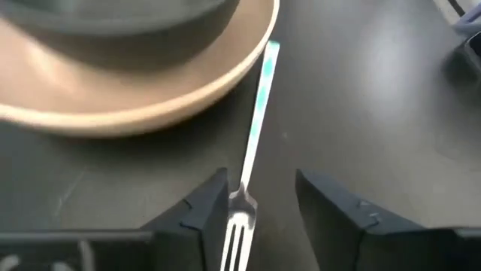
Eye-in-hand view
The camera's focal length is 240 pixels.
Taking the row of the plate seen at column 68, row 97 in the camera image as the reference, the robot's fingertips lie below it.
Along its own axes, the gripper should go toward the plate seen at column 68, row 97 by 13.3 centimetres left and 2.4 centimetres up.
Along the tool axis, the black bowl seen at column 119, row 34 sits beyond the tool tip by 1.7 centimetres.
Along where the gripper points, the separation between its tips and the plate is 7.2 centimetres.
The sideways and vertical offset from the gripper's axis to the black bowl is 6.4 centimetres left and 6.2 centimetres up.
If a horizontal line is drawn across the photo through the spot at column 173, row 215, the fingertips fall above it.
